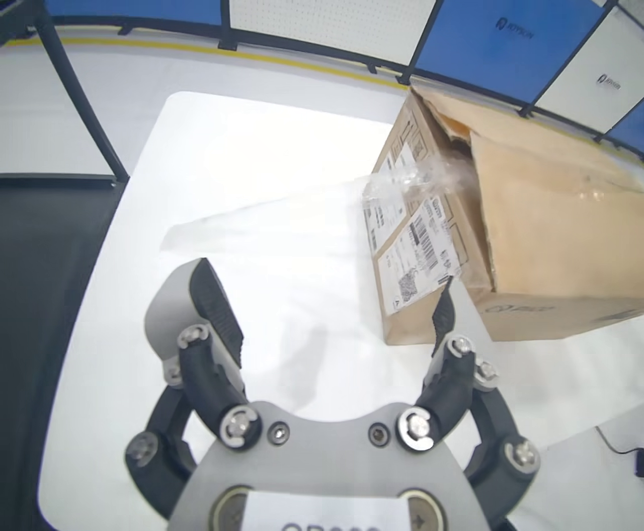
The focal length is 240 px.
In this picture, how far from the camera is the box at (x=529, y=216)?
About 175 mm.

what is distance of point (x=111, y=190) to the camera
About 479 mm.

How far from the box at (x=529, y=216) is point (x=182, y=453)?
About 241 mm.

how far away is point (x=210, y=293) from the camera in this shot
About 99 mm.

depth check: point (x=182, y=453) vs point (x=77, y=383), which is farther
Point (x=77, y=383).

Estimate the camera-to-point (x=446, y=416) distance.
About 63 mm.

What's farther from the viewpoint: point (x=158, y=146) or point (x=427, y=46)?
Point (x=427, y=46).

